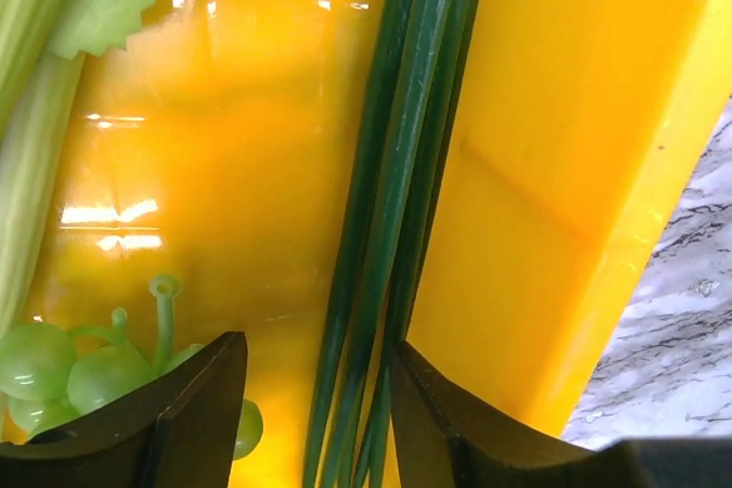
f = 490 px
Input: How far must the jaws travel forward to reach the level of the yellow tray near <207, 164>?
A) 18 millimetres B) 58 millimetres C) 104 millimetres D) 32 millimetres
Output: A
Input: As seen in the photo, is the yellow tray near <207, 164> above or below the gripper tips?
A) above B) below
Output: A
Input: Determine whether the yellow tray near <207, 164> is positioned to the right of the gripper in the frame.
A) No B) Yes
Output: A
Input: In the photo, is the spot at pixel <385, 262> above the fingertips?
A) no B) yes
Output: B
